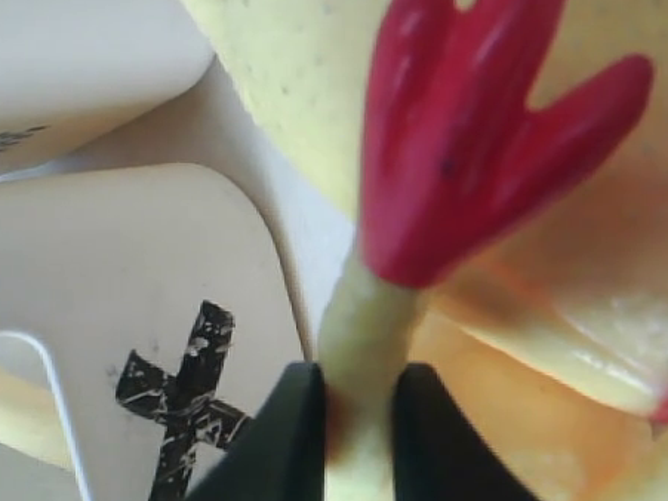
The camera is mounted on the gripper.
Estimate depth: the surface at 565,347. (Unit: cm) Looks like 12.0 cm.
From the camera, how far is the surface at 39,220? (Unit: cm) Somewhere near 21.9 cm.
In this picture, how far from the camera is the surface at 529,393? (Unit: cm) The depth is 14.3 cm.
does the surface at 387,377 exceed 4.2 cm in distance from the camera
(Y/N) Y
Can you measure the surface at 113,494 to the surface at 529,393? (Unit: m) I'd say 0.127 m.
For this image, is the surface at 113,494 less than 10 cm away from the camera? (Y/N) N
